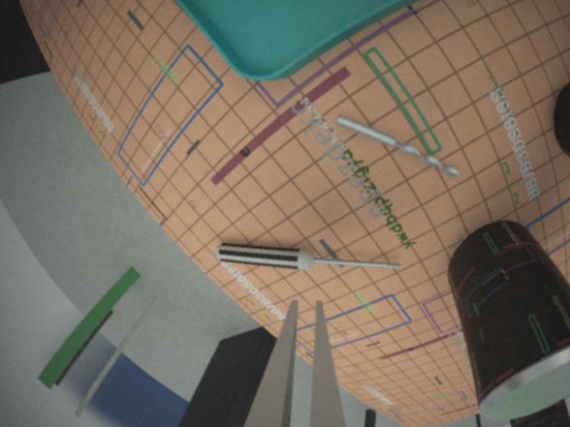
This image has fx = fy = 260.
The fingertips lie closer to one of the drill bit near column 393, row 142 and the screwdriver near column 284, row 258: the screwdriver.
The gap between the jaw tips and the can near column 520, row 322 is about 11 cm.
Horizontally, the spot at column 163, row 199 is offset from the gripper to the left.
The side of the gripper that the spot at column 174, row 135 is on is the left.
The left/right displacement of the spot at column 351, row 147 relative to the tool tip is 2 cm to the right.
